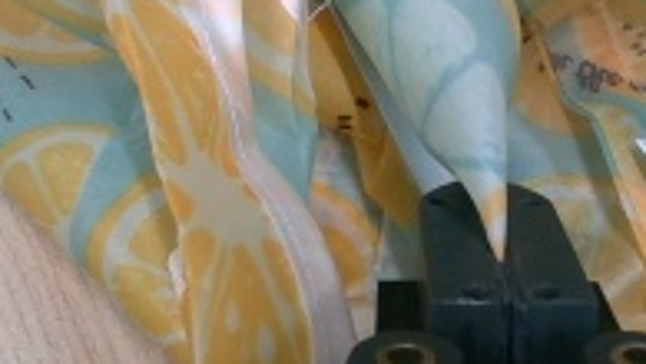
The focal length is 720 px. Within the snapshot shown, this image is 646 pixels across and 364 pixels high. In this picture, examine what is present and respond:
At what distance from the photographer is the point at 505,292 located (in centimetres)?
8.1

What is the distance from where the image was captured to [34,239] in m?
0.126

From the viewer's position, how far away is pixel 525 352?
0.076 m

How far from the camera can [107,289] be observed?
0.104m

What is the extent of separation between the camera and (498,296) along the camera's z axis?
0.259 feet

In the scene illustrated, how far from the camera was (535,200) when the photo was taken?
10.4 cm

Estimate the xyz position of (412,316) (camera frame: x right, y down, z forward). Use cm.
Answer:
(1.1, 1.6, 8.8)

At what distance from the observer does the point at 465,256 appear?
0.286 ft

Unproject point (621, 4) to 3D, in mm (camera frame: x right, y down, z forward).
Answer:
(52, -31, 121)

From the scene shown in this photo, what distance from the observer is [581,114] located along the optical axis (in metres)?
0.116

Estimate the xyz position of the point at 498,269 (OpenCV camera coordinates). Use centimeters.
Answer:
(2.1, 1.1, 8.5)

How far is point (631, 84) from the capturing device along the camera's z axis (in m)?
0.118
